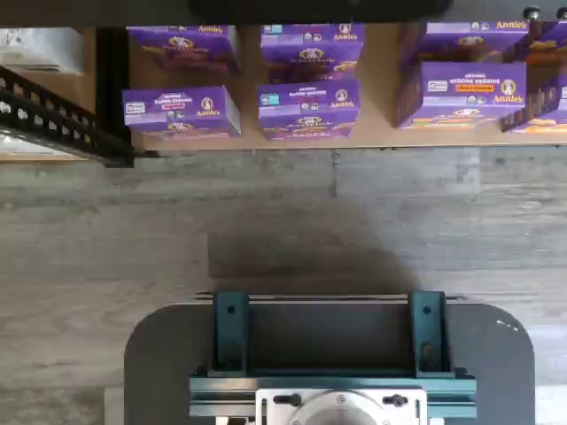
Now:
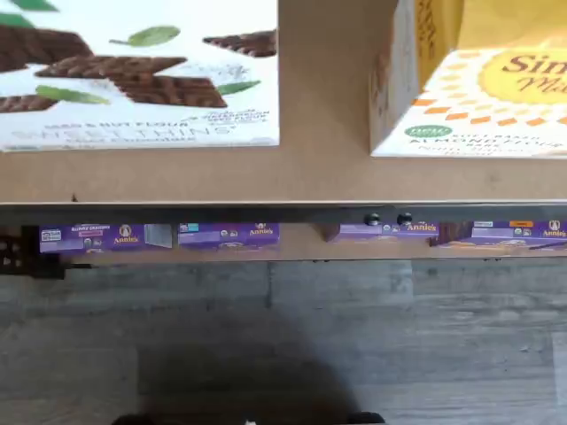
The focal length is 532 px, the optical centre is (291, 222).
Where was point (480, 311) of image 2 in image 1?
[546, 200]
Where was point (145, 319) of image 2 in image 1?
[214, 207]
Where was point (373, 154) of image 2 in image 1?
out of view
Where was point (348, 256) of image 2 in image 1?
[417, 142]
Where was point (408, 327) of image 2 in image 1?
[474, 216]
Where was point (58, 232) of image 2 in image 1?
[142, 105]
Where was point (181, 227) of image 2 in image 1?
[262, 98]
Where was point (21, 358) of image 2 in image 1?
[96, 243]
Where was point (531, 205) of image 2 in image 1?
out of view
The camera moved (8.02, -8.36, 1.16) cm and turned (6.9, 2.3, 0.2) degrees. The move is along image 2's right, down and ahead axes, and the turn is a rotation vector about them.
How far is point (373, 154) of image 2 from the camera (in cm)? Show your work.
Match in image 1: out of view, so can't triangulate
Estimated depth ≈ 27.4 cm
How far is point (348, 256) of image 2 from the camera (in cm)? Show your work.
Match in image 1: (417, 142)
Lens distortion: small
Corrected for the turn = (417, 142) rotated by (-6.9, -2.3, -0.2) degrees = (393, 207)
Disparity in y = 207 − 256 = -49 px
Pixels from centre = 207 − 222 = -15 px
Depth = (focal length × move down − pixels from centre × move ahead) / disparity = (532 × (-8.36) − (-15) × 1.16) / (-49) = (-4447.52 − (-17.4)) / (-49) = -4430.12 / (-49) = 90.4 cm
